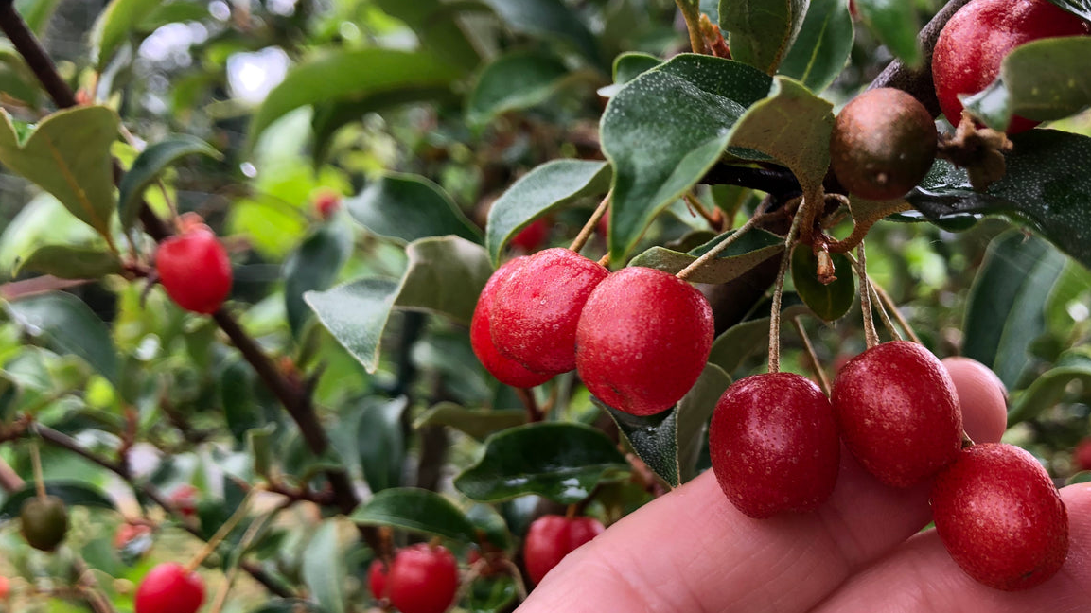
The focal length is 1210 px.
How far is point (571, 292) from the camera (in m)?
0.17
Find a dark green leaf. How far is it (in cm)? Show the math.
Pixel: (543, 464)
Edge pixels: (456, 478), (623, 456)
Apparent span = sqrt((623 - 456)^2 + (478 - 456)^2) = 168 px
True span ≈ 3.3 cm
Distance = focal length * true span / apparent span = 1210 * 3.3 / 168 = 23.8 cm
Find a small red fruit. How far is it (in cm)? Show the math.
Pixel: (992, 44)
Edge pixels: (935, 90), (1048, 2)
Apparent span = sqrt((1048 - 935)^2 + (90 - 2)^2) = 143 px
True span ≈ 1.8 cm
Distance = focal length * true span / apparent span = 1210 * 1.8 / 143 = 15.2 cm
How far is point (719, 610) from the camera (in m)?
0.24
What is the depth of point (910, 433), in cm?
17.9
